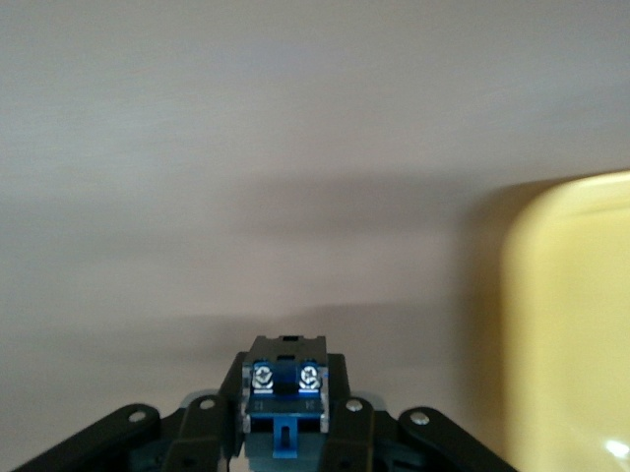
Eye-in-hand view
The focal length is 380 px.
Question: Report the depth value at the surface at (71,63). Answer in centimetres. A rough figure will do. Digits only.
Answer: 18

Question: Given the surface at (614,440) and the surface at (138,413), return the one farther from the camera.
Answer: surface at (614,440)

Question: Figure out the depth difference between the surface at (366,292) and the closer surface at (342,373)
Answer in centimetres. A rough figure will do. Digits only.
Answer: 7

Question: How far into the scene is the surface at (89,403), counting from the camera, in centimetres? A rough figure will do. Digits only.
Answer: 22

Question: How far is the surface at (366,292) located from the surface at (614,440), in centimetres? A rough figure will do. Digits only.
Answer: 19

